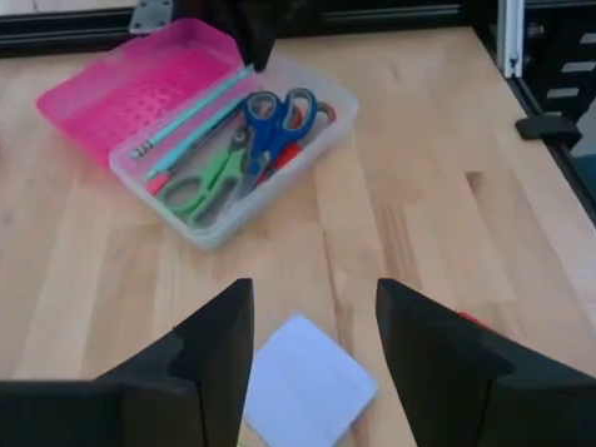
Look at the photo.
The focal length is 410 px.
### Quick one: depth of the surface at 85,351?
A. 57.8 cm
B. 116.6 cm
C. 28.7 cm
C

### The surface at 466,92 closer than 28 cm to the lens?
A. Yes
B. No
B

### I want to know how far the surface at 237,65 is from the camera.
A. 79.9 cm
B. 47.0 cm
B

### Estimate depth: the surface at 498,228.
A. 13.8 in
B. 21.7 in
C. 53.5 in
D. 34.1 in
A

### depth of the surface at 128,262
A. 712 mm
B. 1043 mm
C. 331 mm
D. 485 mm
C

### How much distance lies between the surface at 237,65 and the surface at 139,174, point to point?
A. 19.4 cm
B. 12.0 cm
A

